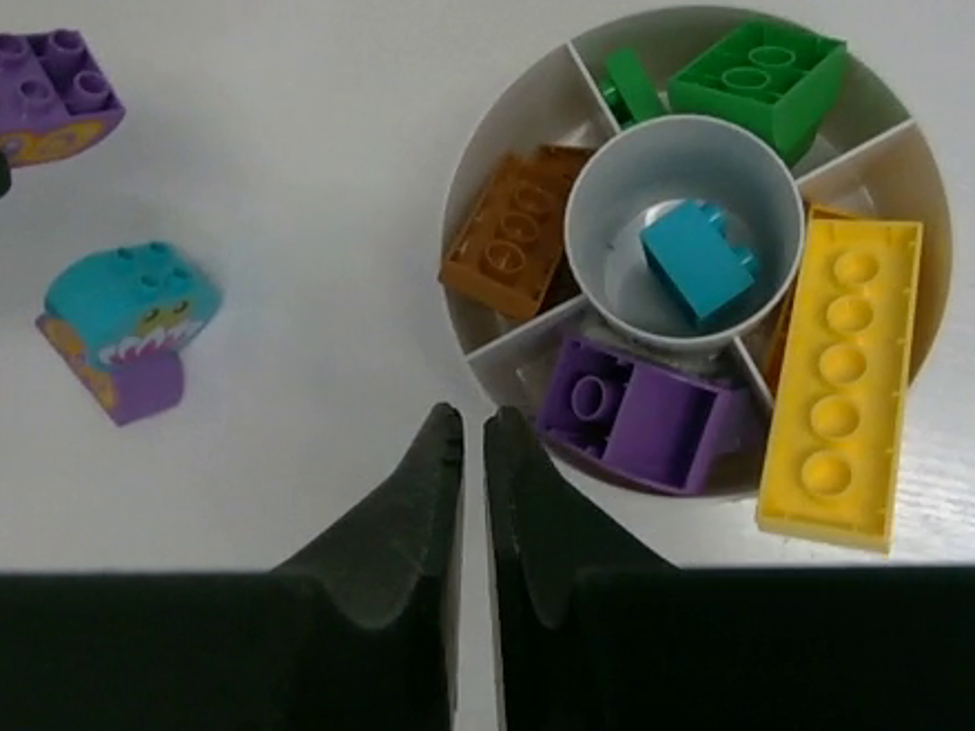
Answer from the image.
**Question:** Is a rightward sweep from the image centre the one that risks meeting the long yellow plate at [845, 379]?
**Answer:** yes

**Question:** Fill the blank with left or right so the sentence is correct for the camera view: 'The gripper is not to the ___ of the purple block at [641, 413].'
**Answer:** right

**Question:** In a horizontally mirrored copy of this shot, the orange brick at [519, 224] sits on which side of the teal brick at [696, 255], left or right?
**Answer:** right

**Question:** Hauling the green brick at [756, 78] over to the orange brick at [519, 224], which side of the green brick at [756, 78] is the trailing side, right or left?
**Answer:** right

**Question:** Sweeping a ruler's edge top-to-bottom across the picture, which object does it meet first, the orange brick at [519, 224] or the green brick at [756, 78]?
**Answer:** the green brick

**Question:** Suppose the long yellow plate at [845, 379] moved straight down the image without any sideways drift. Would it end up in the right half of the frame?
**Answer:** yes

